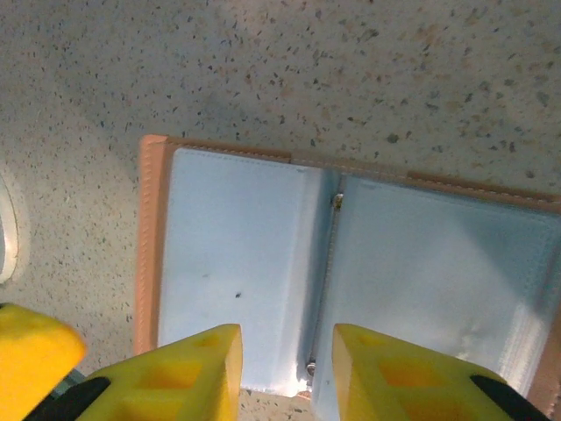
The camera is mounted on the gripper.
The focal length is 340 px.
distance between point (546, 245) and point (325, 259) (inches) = 3
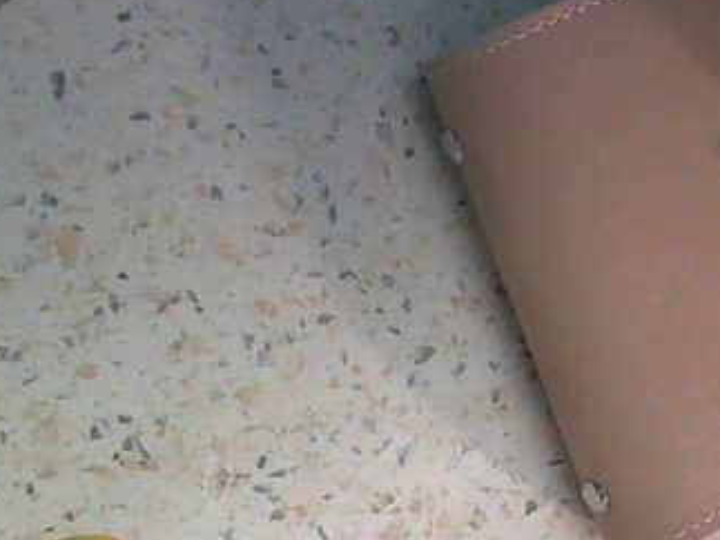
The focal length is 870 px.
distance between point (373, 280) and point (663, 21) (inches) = 3
